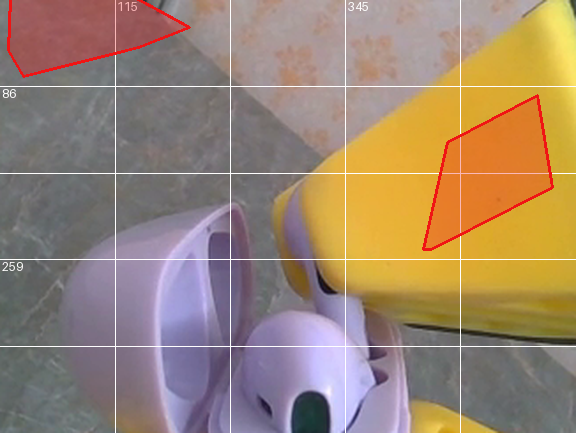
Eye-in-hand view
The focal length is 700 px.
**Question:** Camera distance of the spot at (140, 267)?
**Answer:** 2.7 inches

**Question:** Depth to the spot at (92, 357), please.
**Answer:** 2.6 inches

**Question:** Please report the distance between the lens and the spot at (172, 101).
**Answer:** 24.3 inches

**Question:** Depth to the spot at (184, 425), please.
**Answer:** 2.7 inches

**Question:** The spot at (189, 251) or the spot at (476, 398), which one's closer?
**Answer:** the spot at (189, 251)

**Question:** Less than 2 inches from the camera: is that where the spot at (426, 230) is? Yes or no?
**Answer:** no

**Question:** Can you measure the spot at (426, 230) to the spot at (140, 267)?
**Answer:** 1.3 inches

